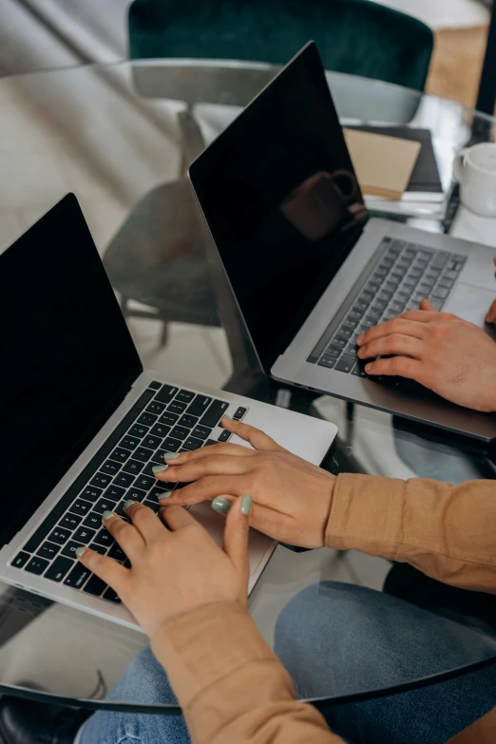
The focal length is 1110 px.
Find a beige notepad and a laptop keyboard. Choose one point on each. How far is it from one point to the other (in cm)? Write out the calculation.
Beige notepad: pixel (382, 162), depth ~ 155.5 cm
Laptop keyboard: pixel (121, 482), depth ~ 114.3 cm
Difference across the image ~ 51.7 cm
Depth difference = 155.5 - 114.3 = 41.2 cm
Straight-line distance = sqrt(difference across the image**2 + depth difference**2) = sqrt(51.7**2 + 41.2**2) = 66.1 cm
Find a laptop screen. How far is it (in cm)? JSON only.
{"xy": [280, 202], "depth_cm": 131.8}
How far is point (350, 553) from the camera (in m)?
1.123
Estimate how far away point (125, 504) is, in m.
1.109
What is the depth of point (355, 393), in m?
1.237
